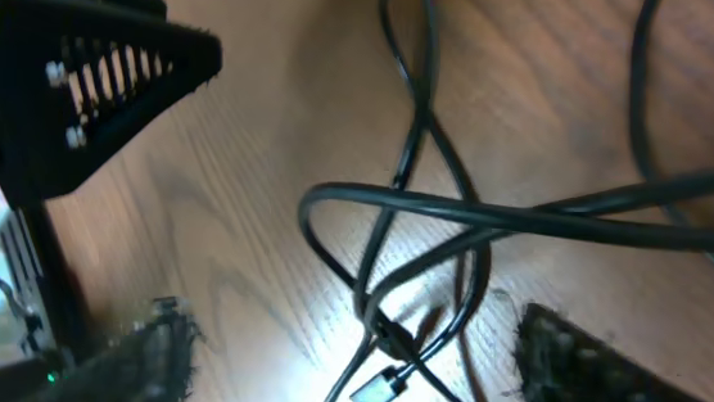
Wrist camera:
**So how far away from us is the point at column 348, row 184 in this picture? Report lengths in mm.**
219

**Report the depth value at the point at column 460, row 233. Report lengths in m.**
0.207

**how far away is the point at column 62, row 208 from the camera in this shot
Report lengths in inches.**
16.2

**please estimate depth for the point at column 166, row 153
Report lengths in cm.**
32.9

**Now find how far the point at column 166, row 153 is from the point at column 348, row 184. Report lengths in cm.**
18.8

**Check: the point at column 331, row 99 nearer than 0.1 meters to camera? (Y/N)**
N

